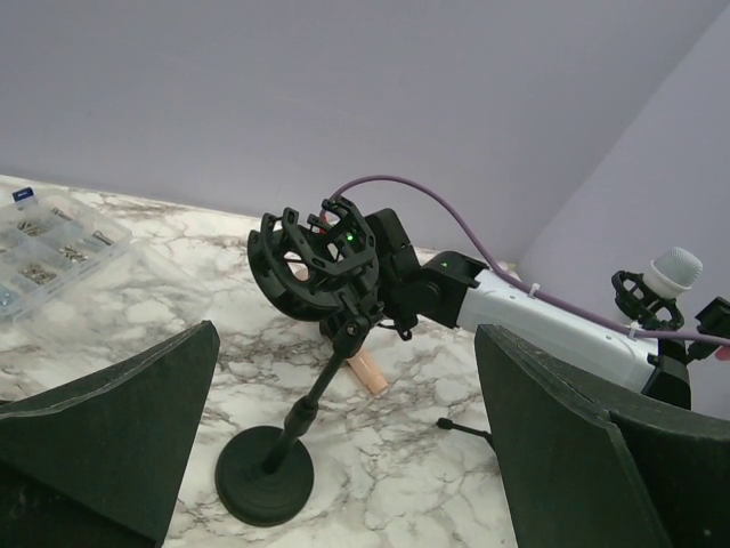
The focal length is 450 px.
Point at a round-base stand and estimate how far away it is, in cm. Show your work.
Position in the image: (265, 499)
Opposite edges: (222, 450), (305, 503)
Apparent size = sqrt((305 - 222)^2 + (503 - 450)^2) = 98 px
True size: about 10.7 cm
Depth = focal length * true size / apparent size = 450 * 10.7 / 98 = 49.1 cm
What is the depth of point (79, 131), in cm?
65.5
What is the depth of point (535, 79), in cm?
80.8
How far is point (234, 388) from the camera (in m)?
0.561
